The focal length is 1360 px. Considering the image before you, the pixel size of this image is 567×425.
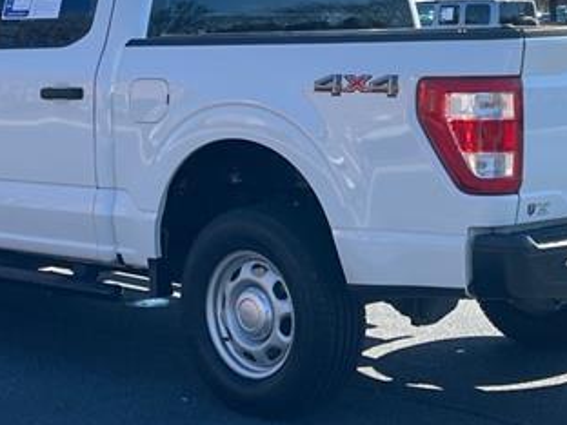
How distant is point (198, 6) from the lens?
21.1ft

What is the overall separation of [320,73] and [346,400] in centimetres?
160

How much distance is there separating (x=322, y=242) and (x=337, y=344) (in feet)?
1.39

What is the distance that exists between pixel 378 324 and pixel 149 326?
1.28 meters

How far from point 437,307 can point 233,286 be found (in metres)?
0.88

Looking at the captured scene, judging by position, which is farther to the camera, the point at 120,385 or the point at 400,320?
the point at 400,320

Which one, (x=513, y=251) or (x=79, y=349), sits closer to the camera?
(x=513, y=251)

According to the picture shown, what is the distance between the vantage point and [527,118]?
4913 mm

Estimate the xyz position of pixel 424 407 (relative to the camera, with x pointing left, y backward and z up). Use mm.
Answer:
(-616, -5987, -855)

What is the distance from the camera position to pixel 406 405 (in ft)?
19.7

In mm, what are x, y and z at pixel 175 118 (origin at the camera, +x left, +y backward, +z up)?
(469, -5860, 406)

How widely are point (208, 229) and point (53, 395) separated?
1134 millimetres

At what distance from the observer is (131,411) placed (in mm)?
5974

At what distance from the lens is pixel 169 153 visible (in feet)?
19.4

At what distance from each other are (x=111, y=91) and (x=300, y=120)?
1.14 m

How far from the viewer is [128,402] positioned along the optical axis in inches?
241

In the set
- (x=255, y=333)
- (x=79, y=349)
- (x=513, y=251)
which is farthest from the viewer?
(x=79, y=349)

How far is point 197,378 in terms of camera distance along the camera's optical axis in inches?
255

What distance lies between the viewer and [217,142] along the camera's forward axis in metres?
5.75

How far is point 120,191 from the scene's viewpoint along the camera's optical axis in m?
6.16

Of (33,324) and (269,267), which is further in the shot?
(33,324)

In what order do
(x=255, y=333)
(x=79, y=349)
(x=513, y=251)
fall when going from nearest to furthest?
1. (x=513, y=251)
2. (x=255, y=333)
3. (x=79, y=349)

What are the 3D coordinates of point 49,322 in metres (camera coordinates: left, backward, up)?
(1.33, -7.75, -0.63)
